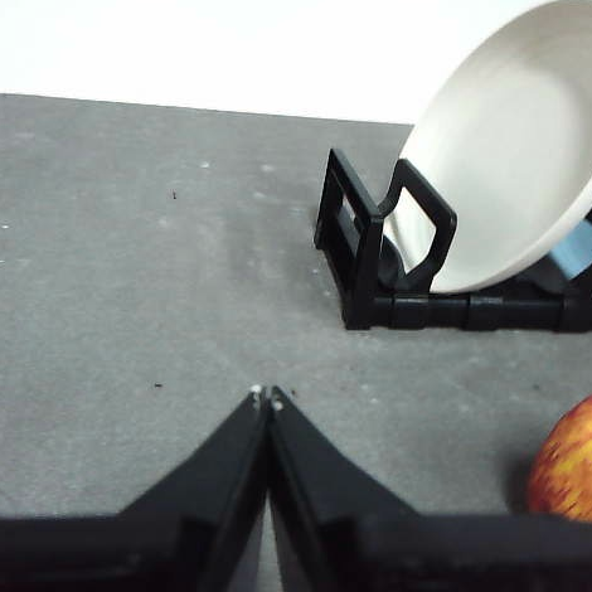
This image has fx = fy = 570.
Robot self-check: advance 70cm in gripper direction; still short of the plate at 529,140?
Nope.

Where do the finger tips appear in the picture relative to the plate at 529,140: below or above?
Below.

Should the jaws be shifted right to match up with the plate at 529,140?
Yep.

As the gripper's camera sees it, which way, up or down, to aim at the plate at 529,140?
Up.

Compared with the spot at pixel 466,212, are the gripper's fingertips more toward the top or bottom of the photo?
Bottom.

